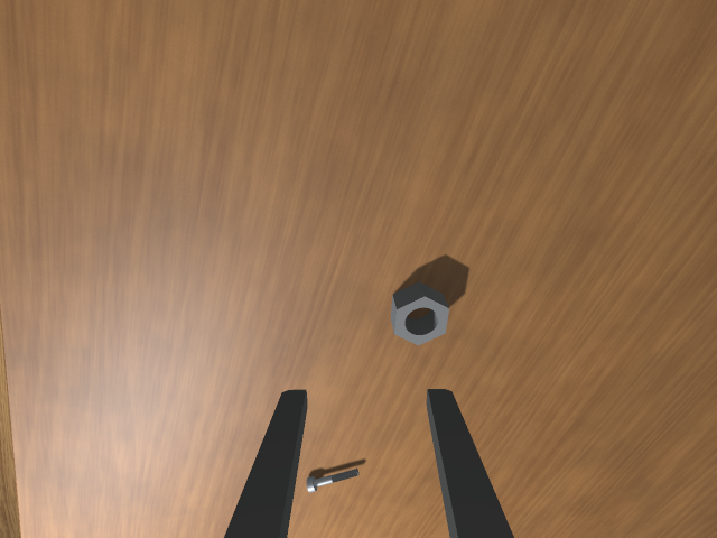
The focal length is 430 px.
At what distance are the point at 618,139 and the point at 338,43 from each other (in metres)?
0.157

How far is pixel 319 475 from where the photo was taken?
35.0 centimetres

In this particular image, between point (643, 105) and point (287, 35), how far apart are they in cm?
18.5

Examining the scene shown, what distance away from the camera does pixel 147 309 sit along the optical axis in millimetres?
260

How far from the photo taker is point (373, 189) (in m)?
0.233

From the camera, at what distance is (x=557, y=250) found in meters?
0.261

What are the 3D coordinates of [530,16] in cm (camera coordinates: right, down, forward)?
(8.0, -11.7, 19.8)

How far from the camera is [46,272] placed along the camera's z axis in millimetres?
243

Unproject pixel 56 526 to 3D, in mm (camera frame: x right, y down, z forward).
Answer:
(-253, 216, 357)

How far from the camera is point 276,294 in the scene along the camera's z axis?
0.857ft

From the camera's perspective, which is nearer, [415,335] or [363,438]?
[415,335]

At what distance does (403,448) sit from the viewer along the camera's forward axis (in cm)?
34.1

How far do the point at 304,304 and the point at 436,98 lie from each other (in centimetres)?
14.1

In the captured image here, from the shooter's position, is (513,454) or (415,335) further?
(513,454)

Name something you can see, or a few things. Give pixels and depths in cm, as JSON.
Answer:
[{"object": "bolt", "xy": [329, 479], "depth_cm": 34.2}, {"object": "nut", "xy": [422, 324], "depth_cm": 27.2}]

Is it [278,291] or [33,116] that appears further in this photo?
[278,291]

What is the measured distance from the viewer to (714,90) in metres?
0.221

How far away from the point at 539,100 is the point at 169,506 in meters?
0.402
